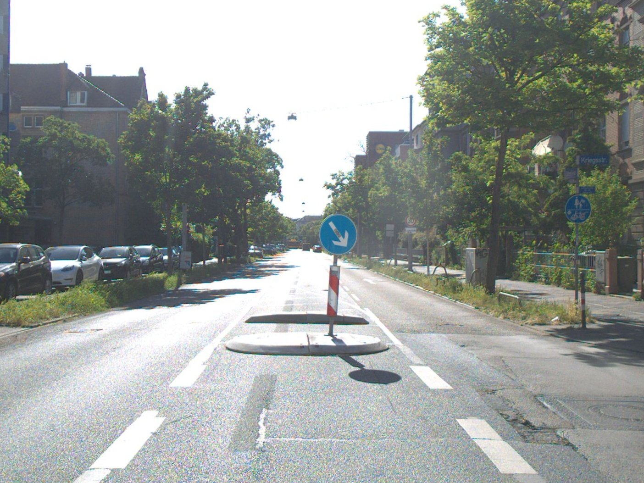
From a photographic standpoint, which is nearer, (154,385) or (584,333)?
(154,385)

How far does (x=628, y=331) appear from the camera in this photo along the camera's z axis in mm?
13760

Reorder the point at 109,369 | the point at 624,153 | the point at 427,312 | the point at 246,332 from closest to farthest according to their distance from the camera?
the point at 109,369
the point at 246,332
the point at 427,312
the point at 624,153

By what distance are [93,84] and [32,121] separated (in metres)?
8.56

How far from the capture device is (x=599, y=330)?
14002 millimetres

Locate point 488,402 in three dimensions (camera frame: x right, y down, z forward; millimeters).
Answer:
(1631, 1509, 7349)

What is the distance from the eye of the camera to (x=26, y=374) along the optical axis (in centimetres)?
884

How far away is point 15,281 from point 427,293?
13.5m

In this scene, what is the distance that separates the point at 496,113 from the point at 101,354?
11.2 metres

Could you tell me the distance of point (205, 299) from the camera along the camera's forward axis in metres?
22.1

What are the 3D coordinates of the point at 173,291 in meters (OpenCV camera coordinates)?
(-5.56, 1.76, 27.54)

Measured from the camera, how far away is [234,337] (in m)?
11.9

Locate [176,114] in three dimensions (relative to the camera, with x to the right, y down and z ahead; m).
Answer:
(-6.42, -5.34, 32.49)

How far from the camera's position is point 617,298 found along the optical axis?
21.6 meters

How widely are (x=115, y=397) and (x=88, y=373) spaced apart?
1717 millimetres

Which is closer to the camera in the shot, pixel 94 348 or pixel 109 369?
pixel 109 369

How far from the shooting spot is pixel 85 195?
53.7 meters

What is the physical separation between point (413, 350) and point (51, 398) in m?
5.39

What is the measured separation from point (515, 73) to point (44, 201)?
132ft

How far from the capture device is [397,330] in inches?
550

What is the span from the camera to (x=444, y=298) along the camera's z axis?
23.8 metres

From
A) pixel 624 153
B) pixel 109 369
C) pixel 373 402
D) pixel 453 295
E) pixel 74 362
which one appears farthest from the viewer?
pixel 624 153

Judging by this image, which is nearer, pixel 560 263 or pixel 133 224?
pixel 560 263
